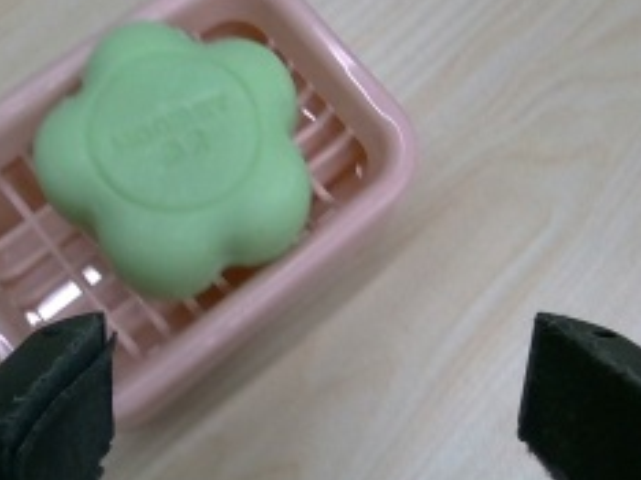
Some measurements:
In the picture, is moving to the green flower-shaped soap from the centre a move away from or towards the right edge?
away from
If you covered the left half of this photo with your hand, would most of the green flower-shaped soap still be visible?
no
